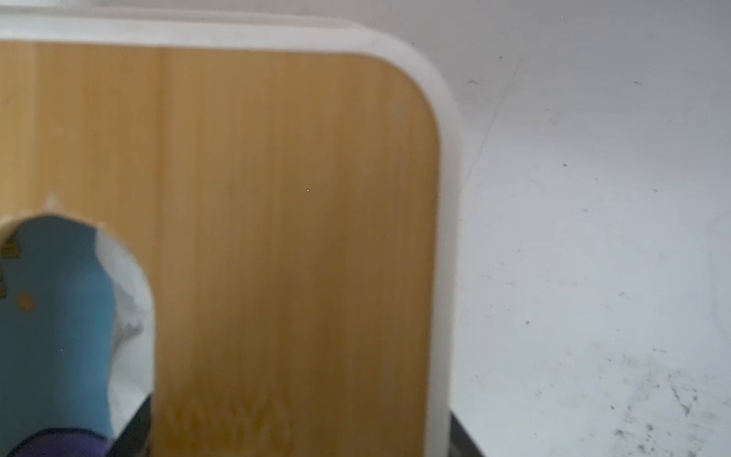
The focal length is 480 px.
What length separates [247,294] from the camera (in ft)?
0.233

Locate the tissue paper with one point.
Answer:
(49, 336)

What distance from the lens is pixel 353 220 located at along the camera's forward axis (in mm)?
72

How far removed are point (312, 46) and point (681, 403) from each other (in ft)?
0.713

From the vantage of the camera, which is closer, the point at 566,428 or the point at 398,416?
the point at 398,416

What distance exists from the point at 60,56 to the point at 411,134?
54mm

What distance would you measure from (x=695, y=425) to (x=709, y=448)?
0.011 m

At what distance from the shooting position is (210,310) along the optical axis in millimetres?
71

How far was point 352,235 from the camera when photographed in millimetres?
72

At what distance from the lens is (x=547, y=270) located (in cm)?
19.9

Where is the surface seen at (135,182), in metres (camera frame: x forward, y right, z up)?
(0.066, -0.034, 0.006)

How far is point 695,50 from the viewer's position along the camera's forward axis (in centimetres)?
18.5

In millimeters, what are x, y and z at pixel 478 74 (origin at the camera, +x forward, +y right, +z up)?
(176, 40, 53)

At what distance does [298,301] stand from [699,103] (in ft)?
0.598

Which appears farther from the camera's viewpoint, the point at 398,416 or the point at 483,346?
the point at 483,346

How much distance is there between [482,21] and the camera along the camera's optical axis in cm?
17.1

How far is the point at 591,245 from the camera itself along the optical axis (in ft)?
0.653

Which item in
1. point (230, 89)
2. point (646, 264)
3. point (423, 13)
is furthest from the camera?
point (646, 264)
